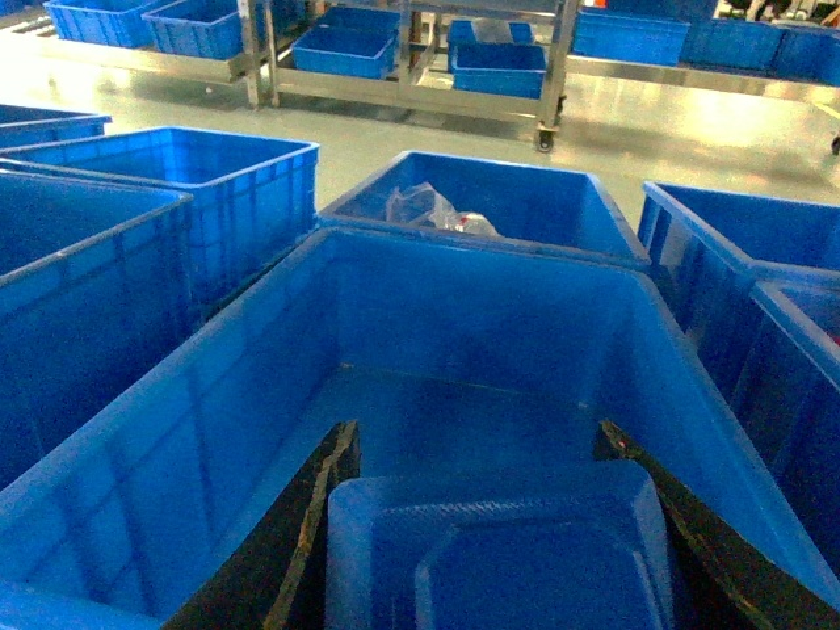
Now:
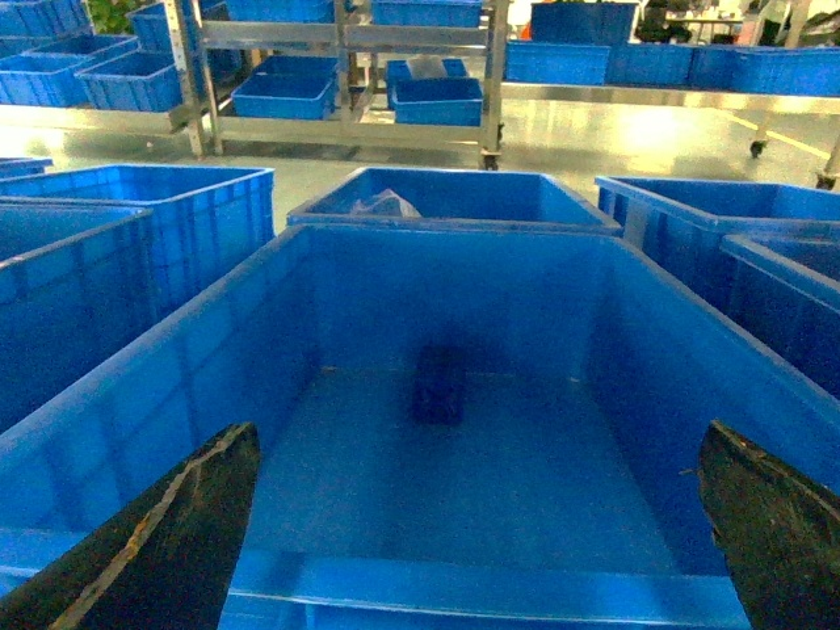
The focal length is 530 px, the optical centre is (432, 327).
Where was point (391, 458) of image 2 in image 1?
[390, 470]
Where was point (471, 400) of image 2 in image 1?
[477, 417]
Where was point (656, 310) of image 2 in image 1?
[662, 368]
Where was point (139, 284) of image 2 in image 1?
[176, 267]
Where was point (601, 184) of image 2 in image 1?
[648, 191]
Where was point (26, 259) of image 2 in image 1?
[69, 254]
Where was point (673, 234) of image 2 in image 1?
[708, 267]
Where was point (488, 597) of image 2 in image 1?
out of view
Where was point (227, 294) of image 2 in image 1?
[244, 316]
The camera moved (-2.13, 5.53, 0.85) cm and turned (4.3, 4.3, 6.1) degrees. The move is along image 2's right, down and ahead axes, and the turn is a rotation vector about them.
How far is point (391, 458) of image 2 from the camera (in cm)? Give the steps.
Match in image 1: (390, 470)
Lens distortion: small
Without the rotation = (390, 470) rotated by (-4.3, -4.3, -6.1) degrees = (366, 521)
Disparity in y = 521 - 458 = 63 px
Pixels from centre = 521 - 327 = 194 px
Depth = (focal length * move down - pixels from centre * move ahead) / disparity = (530 * 5.53 - 194 * 0.85) / 63 = (2930.9 - 164.9) / 63 = 2766 / 63 = 43.9 cm
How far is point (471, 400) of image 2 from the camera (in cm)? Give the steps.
Match in image 1: (477, 417)
Lens distortion: small
Without the rotation = (477, 417) rotated by (-4.3, -4.3, -6.1) degrees = (449, 455)
Disparity in y = 455 - 400 = 55 px
Pixels from centre = 455 - 327 = 128 px
Depth = (focal length * move down - pixels from centre * move ahead) / disparity = (530 * 5.53 - 128 * 0.85) / 55 = (2930.9 - 108.8) / 55 = 2822.1 / 55 = 51.3 cm
